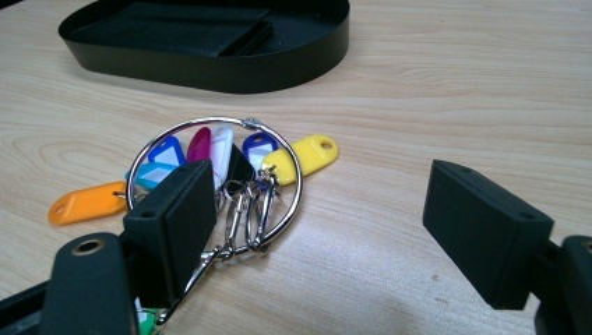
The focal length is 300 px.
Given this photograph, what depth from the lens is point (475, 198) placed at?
7.4 centimetres

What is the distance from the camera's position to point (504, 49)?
236 mm

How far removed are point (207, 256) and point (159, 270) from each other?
6.5cm

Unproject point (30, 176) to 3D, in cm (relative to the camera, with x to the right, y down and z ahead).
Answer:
(-17.0, 0.6, 19.2)

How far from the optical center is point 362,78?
9.02 inches

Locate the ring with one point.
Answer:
(298, 196)

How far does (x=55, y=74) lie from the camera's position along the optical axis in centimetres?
29.2

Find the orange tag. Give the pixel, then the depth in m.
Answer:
[87,203], 0.165 m

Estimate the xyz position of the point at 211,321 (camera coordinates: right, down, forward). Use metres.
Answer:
(-0.033, 0.061, 0.120)

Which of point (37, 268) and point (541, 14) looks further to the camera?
point (541, 14)

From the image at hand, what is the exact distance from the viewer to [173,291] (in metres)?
0.07

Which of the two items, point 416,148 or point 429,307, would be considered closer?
point 429,307

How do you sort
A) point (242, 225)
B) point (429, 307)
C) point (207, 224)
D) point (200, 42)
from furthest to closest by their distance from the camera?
point (200, 42)
point (242, 225)
point (429, 307)
point (207, 224)

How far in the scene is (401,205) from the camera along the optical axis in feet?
0.48

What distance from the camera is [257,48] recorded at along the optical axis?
278 mm

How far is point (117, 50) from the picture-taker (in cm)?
24.8

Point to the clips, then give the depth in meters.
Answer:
[250, 221], 0.138 meters

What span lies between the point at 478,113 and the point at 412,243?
10.6 cm

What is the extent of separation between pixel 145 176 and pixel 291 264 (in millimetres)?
93

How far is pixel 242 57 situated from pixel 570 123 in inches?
8.04

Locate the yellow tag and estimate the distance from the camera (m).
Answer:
[307,155], 0.170 m
